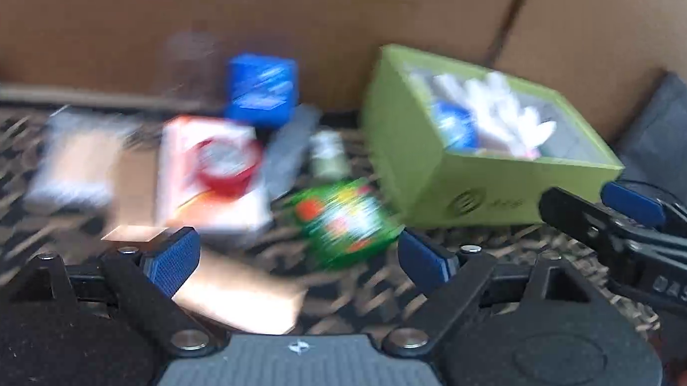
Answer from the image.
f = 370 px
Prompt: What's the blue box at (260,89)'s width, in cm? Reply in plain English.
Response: The width of the blue box at (260,89) is 6.3 cm.

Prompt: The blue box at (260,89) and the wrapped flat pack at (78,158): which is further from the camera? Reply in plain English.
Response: From the camera's viewpoint, the farther of the blue box at (260,89) and the wrapped flat pack at (78,158) is the blue box.

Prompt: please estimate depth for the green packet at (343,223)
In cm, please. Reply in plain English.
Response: The distance between the lens and the green packet at (343,223) is 25.3 cm.

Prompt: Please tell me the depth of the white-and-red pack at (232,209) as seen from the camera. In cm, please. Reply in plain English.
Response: Measured from the camera, the white-and-red pack at (232,209) is 23.8 cm away.

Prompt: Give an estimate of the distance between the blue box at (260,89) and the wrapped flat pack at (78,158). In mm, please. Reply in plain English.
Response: The vector from the blue box at (260,89) to the wrapped flat pack at (78,158) has a length of 160 mm.

